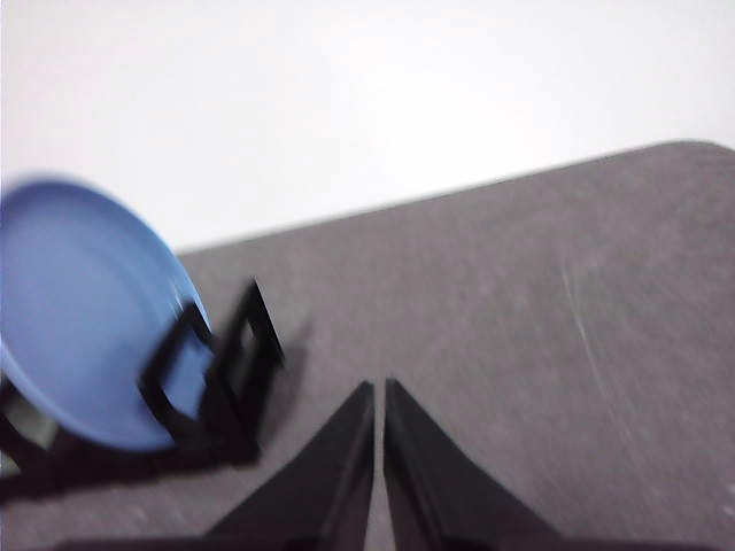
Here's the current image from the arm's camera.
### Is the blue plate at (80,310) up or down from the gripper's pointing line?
Down

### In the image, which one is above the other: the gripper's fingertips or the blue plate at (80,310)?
The blue plate at (80,310)

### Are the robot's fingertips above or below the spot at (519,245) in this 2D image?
Below

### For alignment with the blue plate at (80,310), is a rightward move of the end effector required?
Nope

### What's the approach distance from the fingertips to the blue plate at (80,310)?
22.9 cm

